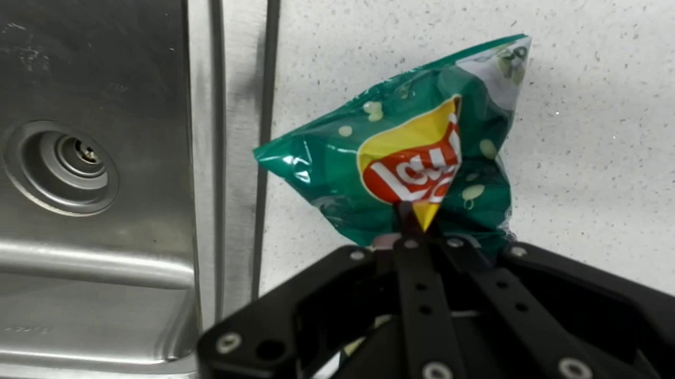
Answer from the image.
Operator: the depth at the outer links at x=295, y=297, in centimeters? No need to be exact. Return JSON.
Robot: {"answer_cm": 10}
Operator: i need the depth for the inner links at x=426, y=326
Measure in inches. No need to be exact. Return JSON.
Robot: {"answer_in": 3}
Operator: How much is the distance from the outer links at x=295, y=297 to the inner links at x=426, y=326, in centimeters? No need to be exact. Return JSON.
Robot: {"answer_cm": 3}
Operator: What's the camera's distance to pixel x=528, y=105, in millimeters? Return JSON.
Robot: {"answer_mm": 242}
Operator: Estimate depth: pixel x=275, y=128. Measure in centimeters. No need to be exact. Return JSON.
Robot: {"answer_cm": 25}
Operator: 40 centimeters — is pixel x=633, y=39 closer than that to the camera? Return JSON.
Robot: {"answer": true}
